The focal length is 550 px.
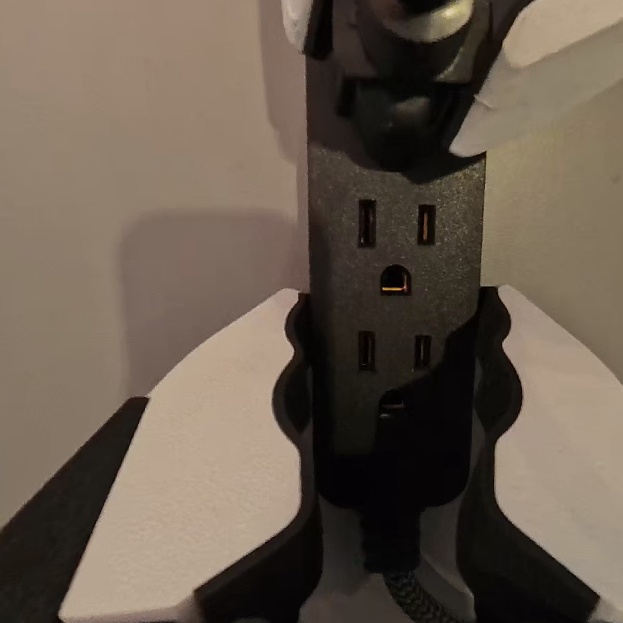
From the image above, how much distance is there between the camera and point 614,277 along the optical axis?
0.458 feet

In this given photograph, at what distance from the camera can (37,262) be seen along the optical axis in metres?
0.153

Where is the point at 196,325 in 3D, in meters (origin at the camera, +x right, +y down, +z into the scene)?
(-0.028, 0.004, 0.152)

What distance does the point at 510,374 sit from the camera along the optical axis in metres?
0.094

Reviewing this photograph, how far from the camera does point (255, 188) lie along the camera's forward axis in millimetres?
145

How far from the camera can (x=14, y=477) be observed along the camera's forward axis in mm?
164

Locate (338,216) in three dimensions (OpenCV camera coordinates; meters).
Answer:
(0.007, -0.019, 0.117)

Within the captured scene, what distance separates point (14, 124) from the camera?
0.147 metres

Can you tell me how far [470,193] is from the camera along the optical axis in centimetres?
11.4

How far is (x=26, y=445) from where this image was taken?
162mm

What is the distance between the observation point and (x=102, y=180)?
0.485 ft
